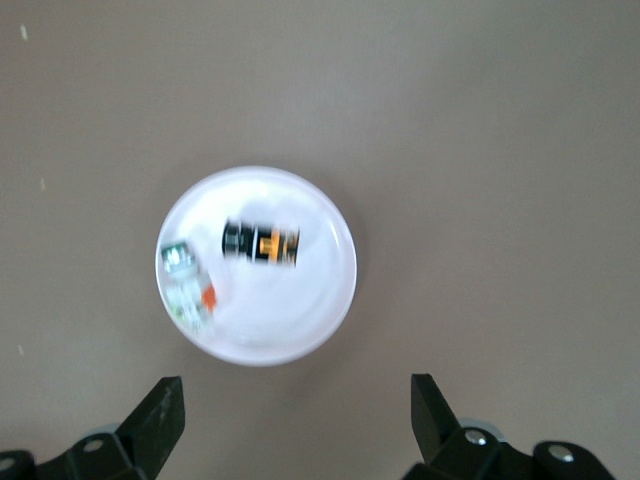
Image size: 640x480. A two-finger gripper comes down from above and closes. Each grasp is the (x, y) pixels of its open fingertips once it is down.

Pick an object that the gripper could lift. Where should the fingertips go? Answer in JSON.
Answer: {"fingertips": [[259, 265], [267, 213]]}

